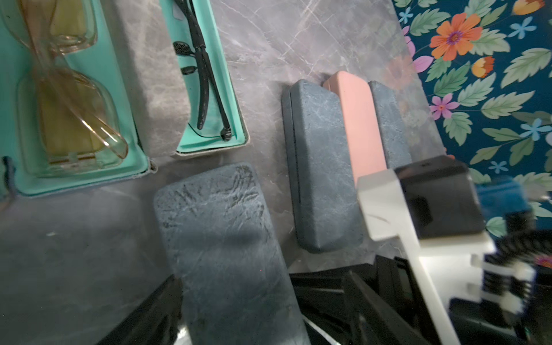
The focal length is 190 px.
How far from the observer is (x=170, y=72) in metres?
0.08

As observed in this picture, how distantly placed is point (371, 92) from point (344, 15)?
0.17 m

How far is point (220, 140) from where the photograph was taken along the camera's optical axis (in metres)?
0.16

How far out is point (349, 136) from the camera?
0.22 m

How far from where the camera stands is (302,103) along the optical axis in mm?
192

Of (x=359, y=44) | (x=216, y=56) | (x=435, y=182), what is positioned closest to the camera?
(x=435, y=182)

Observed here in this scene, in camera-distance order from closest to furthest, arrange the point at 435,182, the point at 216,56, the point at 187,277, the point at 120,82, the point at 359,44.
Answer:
the point at 435,182
the point at 187,277
the point at 120,82
the point at 216,56
the point at 359,44

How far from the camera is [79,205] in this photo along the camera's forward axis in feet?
0.39

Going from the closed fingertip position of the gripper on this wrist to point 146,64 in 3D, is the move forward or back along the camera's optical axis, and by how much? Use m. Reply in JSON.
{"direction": "back", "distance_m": 0.019}

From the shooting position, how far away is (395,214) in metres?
0.09

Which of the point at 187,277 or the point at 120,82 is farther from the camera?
the point at 120,82

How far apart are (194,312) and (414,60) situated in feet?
2.30

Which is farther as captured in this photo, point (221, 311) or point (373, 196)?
point (221, 311)

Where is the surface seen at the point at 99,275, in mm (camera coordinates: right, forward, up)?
(-102, 117, -58)

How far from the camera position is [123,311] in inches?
4.67

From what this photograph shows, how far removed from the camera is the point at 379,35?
40.2cm

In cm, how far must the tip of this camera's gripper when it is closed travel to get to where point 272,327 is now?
4.2

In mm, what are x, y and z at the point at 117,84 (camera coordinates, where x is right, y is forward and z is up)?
(-109, 140, 60)

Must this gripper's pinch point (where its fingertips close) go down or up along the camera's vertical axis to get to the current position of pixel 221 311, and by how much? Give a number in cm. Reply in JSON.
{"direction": "down", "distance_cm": 2.3}

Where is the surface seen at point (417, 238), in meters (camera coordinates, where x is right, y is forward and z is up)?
(0.065, 0.084, -0.027)

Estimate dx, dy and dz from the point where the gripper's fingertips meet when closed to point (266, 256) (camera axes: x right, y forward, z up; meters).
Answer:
(-0.001, 0.029, 0.000)

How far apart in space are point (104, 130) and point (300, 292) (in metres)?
0.16

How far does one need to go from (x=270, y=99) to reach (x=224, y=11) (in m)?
0.10

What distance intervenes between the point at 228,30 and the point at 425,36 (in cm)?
56.7

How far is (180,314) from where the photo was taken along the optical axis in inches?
3.19

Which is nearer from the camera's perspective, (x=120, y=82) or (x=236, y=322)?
(x=236, y=322)

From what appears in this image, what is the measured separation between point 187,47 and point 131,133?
85 millimetres
